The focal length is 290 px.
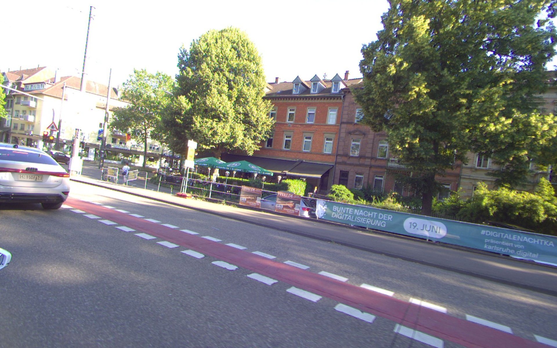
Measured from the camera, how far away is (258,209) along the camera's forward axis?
12.9 m

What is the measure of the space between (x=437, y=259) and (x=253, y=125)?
2872cm

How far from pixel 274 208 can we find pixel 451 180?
840 inches

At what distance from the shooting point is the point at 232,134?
3120cm

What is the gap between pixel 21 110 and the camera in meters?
59.6

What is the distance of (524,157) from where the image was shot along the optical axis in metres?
10.9

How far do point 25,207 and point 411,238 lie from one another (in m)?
12.8

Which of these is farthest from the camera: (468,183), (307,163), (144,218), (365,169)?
(307,163)

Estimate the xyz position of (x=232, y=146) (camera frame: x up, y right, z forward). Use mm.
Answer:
(3785, -5153, 31471)

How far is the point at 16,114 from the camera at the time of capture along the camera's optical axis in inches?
2413

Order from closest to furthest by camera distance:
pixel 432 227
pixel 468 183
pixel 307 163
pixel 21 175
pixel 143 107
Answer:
1. pixel 21 175
2. pixel 432 227
3. pixel 468 183
4. pixel 307 163
5. pixel 143 107

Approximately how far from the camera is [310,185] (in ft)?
107

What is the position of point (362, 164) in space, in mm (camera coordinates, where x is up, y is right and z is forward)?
(1848, 9259, 32043)

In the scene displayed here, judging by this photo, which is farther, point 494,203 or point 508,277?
point 494,203

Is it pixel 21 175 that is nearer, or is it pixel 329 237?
pixel 21 175

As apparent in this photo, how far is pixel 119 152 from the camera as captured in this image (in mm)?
69686

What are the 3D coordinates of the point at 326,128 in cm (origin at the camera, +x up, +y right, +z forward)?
(620, 561, 3447)

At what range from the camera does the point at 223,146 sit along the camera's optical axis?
109 ft

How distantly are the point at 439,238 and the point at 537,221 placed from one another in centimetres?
1570

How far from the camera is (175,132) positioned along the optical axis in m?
32.1

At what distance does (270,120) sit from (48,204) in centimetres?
2875

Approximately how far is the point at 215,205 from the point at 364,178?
22.4 meters

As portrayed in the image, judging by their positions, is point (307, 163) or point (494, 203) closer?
point (494, 203)
